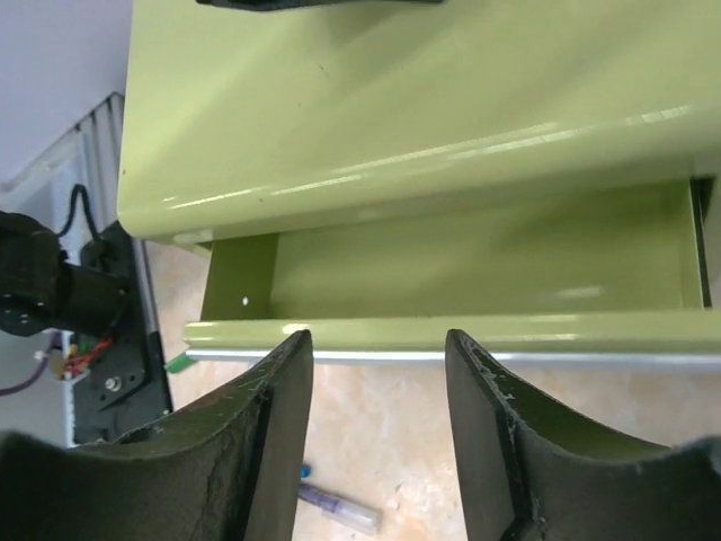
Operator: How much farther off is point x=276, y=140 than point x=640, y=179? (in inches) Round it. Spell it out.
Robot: Two inches
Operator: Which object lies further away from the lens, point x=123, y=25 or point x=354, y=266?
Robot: Point x=123, y=25
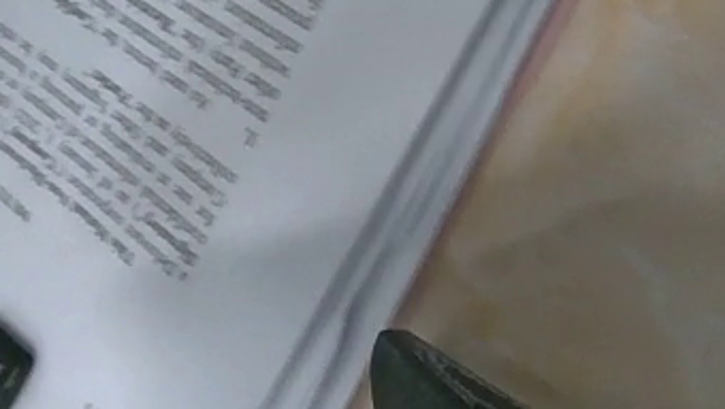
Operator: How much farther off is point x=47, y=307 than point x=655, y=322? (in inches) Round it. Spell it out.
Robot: Two inches
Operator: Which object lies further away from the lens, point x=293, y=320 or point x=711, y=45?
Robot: Point x=293, y=320
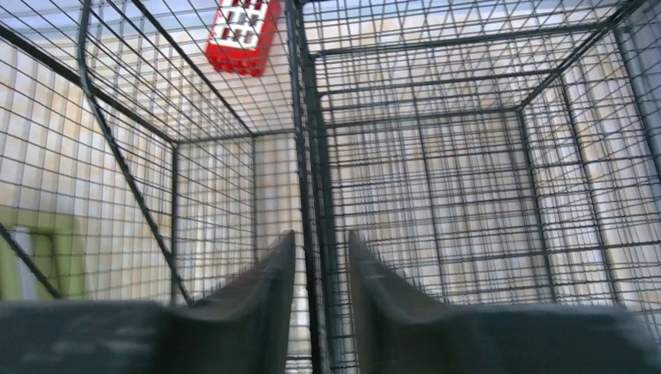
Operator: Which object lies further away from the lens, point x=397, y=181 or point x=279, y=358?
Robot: Point x=397, y=181
